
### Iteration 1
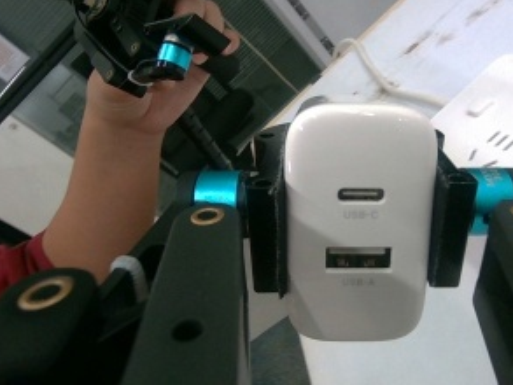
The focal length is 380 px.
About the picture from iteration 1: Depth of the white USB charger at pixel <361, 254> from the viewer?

8.9 cm


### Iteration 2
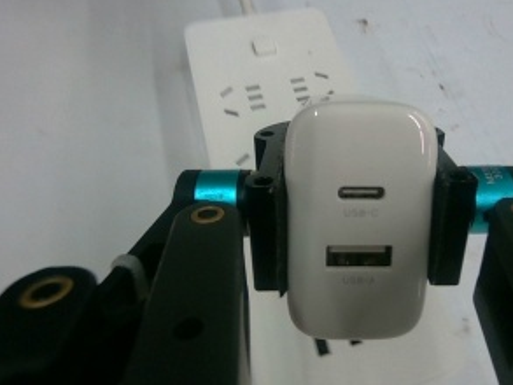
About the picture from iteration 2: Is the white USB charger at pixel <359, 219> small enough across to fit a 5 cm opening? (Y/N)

Y

